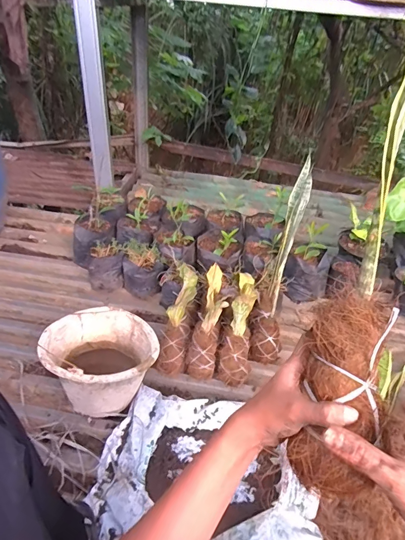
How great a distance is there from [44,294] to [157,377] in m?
0.50

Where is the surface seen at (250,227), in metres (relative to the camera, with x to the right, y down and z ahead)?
(0.169, -0.147, 1.284)

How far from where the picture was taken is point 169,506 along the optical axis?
1.179ft

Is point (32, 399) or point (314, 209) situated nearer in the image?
point (32, 399)

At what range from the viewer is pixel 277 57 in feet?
8.07

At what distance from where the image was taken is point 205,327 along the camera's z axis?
94.6cm

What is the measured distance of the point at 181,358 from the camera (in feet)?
3.08

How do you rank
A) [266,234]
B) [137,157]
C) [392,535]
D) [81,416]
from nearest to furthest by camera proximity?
[392,535]
[81,416]
[266,234]
[137,157]

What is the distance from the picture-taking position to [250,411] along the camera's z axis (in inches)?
14.67

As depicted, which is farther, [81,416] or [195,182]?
[195,182]

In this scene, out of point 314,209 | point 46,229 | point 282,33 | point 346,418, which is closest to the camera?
point 346,418

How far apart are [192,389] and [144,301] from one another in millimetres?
361

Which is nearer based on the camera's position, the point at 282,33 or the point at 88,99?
the point at 88,99

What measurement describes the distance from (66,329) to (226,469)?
24.22 inches

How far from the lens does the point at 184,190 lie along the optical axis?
180.2 cm

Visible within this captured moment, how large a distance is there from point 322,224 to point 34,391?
4.412ft

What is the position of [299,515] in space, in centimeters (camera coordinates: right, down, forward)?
(17.7, 44.5, 66.7)

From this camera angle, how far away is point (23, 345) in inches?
40.08

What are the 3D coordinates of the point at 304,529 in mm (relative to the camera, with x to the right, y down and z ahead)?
(179, 458, 648)

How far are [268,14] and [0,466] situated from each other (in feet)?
8.70

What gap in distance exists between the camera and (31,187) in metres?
1.69

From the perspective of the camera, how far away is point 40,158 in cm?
199.9

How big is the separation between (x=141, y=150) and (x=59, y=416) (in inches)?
56.70
